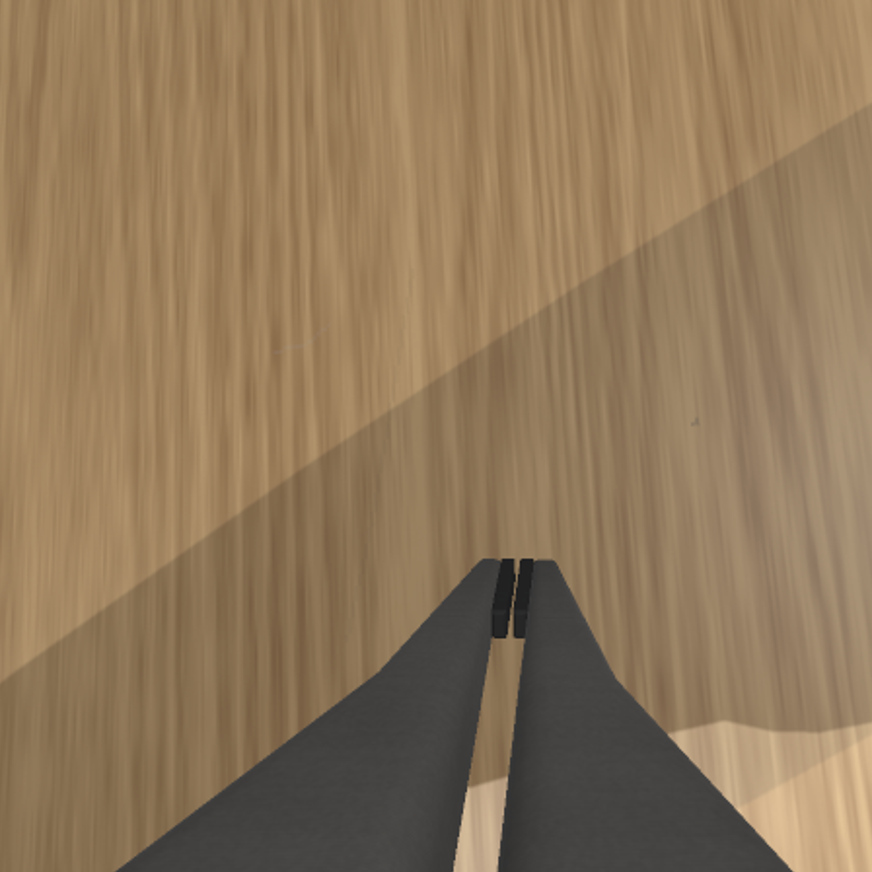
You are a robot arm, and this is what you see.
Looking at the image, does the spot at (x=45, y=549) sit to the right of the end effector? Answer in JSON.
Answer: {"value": false}
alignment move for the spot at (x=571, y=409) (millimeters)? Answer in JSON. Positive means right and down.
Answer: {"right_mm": 10, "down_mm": -26}
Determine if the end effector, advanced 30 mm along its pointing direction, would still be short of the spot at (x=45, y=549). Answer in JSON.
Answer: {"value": false}
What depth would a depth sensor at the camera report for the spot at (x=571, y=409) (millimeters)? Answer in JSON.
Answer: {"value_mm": 151}
